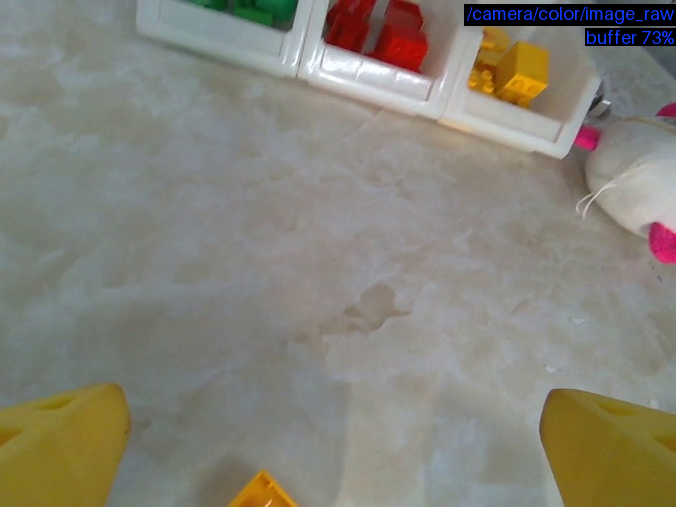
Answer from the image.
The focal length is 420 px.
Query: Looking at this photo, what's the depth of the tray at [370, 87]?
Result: 12.9in
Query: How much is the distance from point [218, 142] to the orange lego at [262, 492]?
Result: 9.0in
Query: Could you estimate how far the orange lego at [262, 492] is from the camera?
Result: 7.5in
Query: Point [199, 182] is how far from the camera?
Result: 11.1in
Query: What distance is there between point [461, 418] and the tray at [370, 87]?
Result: 9.8in
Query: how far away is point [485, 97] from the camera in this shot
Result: 13.3in
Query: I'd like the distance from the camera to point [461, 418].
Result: 9.7in
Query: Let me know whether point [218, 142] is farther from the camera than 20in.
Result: no
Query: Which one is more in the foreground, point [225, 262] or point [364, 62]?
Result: point [225, 262]
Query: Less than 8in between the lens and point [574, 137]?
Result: no
